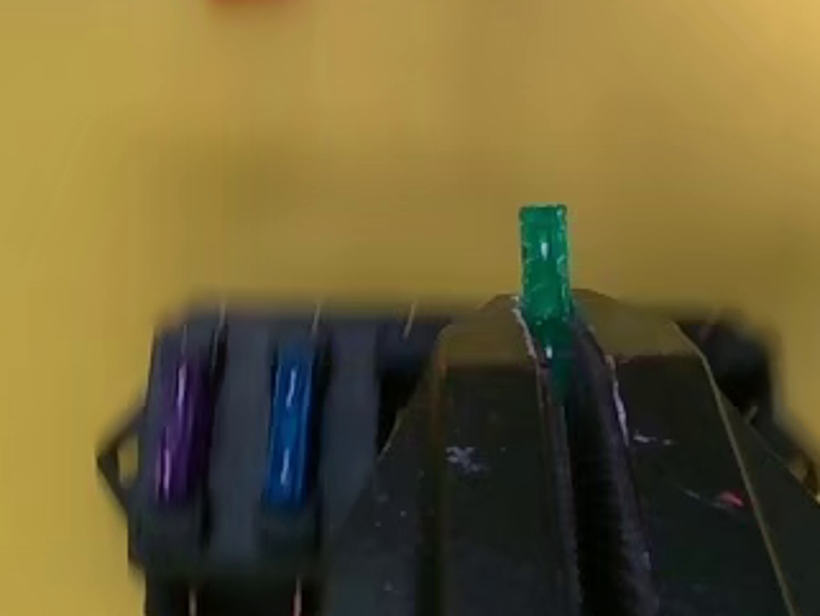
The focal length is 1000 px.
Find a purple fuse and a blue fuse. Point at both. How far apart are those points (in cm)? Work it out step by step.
Purple fuse: pixel (185, 440), depth ≈ 14.2 cm
Blue fuse: pixel (297, 359), depth ≈ 14.6 cm
Offset in the image plane ≈ 1.9 cm
Depth offset = 14.6 - 14.2 = 0.4 cm
Distance = sqrt(offset in the image plane^2 + depth offset^2) = sqrt(1.9^2 + 0.4^2) = 1.9 cm
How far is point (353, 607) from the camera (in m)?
0.061
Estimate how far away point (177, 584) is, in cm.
14.1
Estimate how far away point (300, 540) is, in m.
0.137
